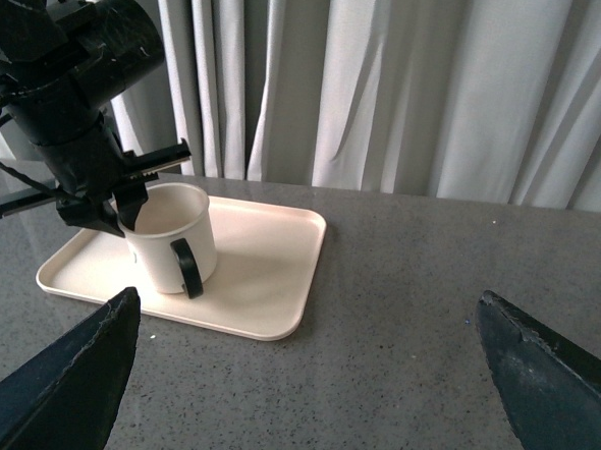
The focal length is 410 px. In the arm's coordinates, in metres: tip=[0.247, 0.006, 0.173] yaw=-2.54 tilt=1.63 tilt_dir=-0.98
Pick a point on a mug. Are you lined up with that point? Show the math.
Mug: pixel (165, 242)
Going straight down, the gripper lands: below the picture
Error right in the picture ≈ -0.112 m
Error up in the picture ≈ 0.245 m
Picture right, in the arm's axes = (cos(yaw), sin(yaw)) = (cos(-2.54), sin(-2.54)) = (-0.824, -0.566)
Picture up, in the arm's axes = (-sin(yaw), cos(yaw)) = (0.566, -0.824)
Move = error right × picture right + error up × picture up = -0.112 × (-0.824, -0.566) + 0.245 × (0.566, -0.824) = (0.231, -0.138) m
Goal = tip + move = (0.247, 0.006) + (0.231, -0.138) = (0.478, -0.132) m
Length of the move = √(0.231² + (-0.138)²) = 0.269 m
Lined up (within 0.02 m)? 0.269 ≥ 0.02, so no
